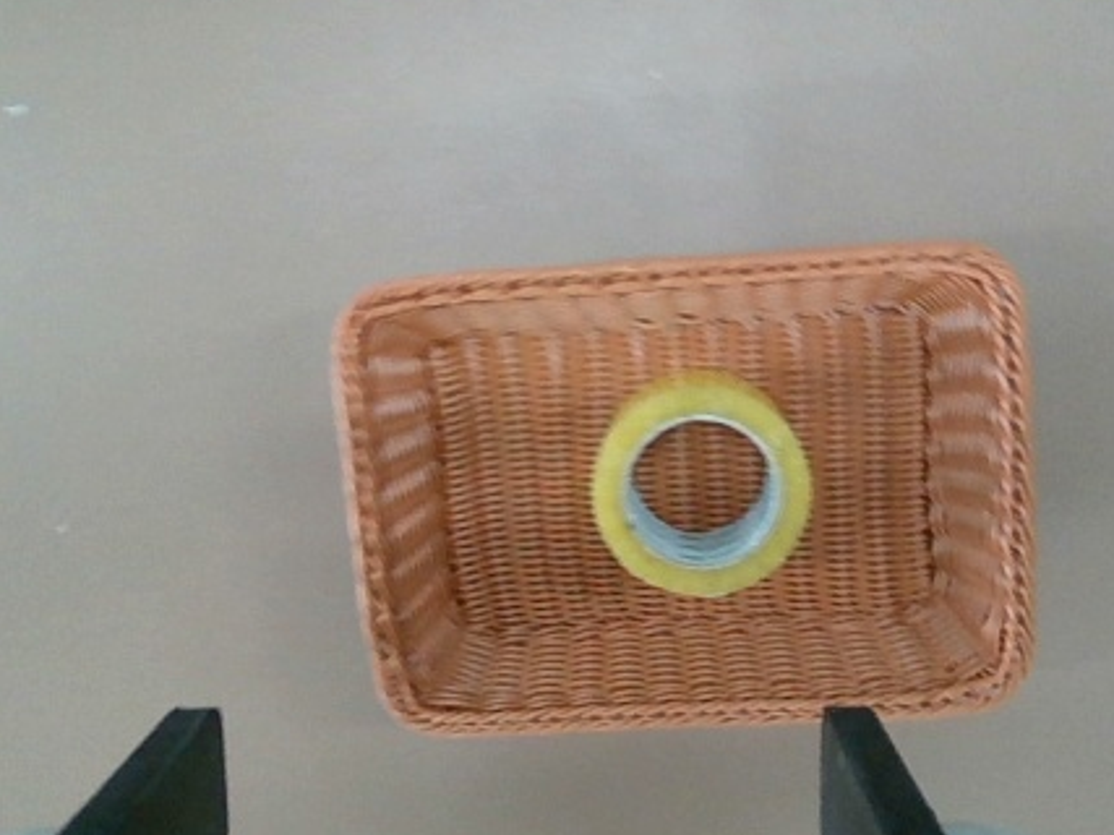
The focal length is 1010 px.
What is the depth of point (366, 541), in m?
0.513
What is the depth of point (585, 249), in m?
0.558
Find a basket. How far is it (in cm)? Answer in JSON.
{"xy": [690, 711], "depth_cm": 51.8}
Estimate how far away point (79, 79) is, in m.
0.562
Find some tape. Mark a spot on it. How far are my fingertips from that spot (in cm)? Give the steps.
Where the fingertips would meet: at (526, 730), depth ≈ 16.4 cm
Tape: at (611, 486), depth ≈ 54.5 cm
Ahead = object depth − fingertip depth = 54.5 − 16.4 = 38.1 cm
Right of the fingertips ≈ 2.2 cm
Down from the fingertips ≈ 1.2 cm
Total distance = √(ahead² + right² + down²) = √(38.1² + 2.2² + 1.2²) = 38.2 cm
